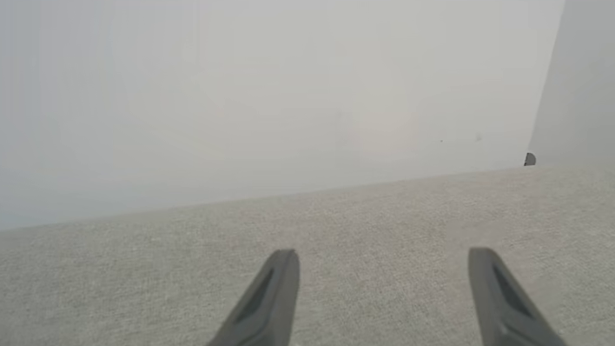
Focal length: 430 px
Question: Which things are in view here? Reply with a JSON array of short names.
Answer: ["wall", "carpet", "small dark object", "gripper fingers"]

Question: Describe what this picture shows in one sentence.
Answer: Two grey gripper fingers point toward a greyish carpeted floor that meets a plain pale wall, with a small dark object near the wall on the right.

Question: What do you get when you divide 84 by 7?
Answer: It's 12

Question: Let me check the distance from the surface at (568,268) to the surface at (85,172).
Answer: 0.495m.

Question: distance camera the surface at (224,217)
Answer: 0.309m.

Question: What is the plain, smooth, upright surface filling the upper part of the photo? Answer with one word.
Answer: Wall

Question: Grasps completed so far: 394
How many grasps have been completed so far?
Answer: So far, 394 grasps have been completed.

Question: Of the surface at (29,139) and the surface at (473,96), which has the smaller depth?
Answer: The surface at (29,139).

